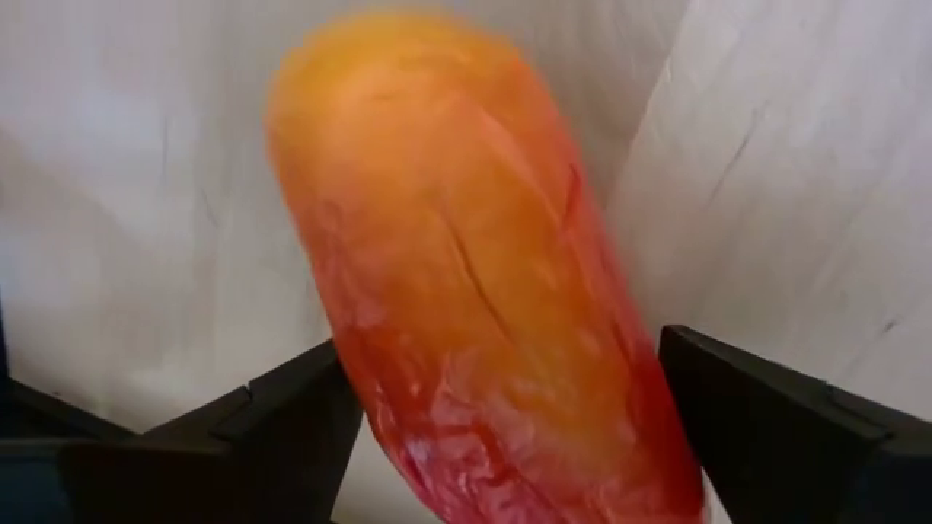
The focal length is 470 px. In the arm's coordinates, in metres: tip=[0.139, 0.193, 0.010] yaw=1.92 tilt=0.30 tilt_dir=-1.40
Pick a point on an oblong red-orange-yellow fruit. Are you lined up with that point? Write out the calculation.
Oblong red-orange-yellow fruit: pixel (466, 291)
Where the gripper would land: (513, 343)
Offset right in the image ≈ -0.002 m
Offset up in the image ≈ 0.023 m
Image right, in the arm's axes = (cos(yaw), sin(yaw)) = (cos(1.92), sin(1.92)) = (-0.342, 0.940)
Image up, in the arm's axes = (-sin(yaw), cos(yaw)) = (-0.940, -0.342)
Move = offset right × image right + offset up × image up = -0.002 × (-0.342, 0.940) + 0.023 × (-0.940, -0.342) = (-0.021, -0.010) m
Target = tip + move = (0.139, 0.193) + (-0.021, -0.010) = (0.118, 0.183) m
Length of the move = √((-0.021)² + (-0.010)²) = 0.023 m
Lined up (within 0.02 m)? 0.023 ≥ 0.02, so no
